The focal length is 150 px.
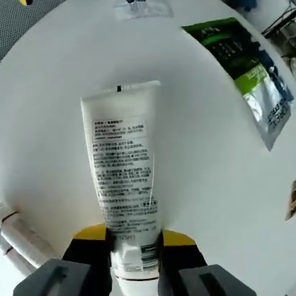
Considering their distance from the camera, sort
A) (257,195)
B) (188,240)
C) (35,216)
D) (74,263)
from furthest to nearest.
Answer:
(257,195)
(35,216)
(188,240)
(74,263)

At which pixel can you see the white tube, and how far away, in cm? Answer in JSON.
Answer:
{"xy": [122, 184], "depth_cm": 8.7}

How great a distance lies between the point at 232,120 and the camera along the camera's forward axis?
0.401 ft

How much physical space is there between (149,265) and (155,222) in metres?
0.038

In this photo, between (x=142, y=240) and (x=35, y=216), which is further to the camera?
(x=35, y=216)

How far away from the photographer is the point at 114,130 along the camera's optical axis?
9.0 cm

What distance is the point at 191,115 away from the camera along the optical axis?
119mm

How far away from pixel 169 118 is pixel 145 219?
77mm

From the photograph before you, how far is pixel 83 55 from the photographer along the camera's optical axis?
111mm

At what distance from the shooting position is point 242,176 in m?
0.124

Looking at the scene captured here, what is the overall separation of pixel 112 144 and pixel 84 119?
27 millimetres

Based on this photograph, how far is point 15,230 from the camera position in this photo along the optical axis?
8.4 centimetres

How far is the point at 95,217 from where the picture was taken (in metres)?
0.112

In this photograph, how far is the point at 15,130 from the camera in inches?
4.12

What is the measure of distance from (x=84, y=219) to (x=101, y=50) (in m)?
0.153

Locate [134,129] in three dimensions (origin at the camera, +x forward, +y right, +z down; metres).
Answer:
(0.091, -0.008, -0.011)

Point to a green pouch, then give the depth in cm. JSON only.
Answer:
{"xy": [246, 71], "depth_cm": 12.1}

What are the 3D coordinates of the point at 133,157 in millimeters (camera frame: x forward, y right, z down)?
(89, -9, 5)

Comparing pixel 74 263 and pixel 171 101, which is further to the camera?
pixel 171 101
